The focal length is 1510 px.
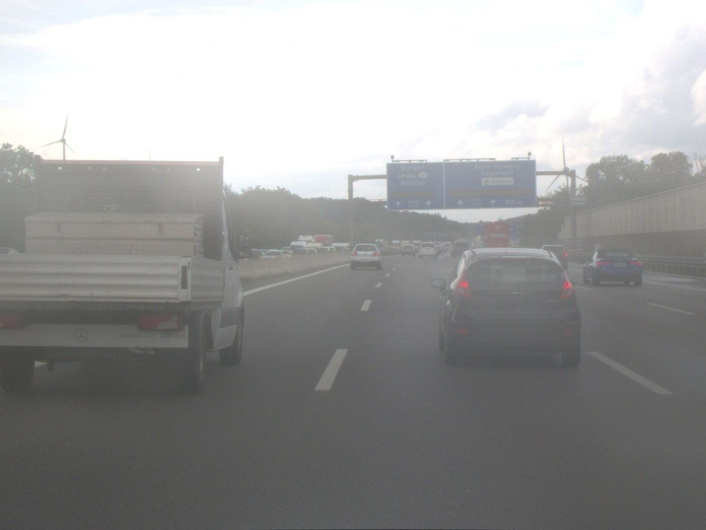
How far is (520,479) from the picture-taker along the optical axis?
9.88 m

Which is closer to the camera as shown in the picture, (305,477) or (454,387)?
(305,477)

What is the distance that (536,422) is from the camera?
42.7 ft

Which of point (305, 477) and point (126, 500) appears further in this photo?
point (305, 477)

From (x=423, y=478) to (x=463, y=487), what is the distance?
0.51 metres

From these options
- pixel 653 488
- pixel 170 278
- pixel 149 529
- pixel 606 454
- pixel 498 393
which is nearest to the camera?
pixel 149 529

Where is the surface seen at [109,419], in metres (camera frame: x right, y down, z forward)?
(-2.07, 1.31, 12.87)

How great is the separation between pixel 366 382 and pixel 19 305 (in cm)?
561

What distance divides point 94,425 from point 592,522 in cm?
529

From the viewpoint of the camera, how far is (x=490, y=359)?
55.3 ft

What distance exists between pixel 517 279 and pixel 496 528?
28.5 ft

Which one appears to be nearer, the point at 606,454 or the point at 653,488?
the point at 653,488

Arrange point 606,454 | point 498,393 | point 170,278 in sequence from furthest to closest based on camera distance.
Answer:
point 498,393
point 170,278
point 606,454

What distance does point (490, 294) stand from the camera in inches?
662

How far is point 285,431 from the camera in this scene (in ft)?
40.3

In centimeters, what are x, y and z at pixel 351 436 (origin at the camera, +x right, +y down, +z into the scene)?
(-1, 135, 1207)

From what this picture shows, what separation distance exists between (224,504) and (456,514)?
1.39 m

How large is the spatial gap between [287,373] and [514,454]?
6.91 metres

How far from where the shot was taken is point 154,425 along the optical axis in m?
12.8

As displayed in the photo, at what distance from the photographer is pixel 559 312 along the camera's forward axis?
16755mm

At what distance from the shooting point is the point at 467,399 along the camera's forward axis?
14951mm

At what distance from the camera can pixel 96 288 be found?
11817 mm

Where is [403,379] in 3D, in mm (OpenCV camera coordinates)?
(572, 1281, 17014)
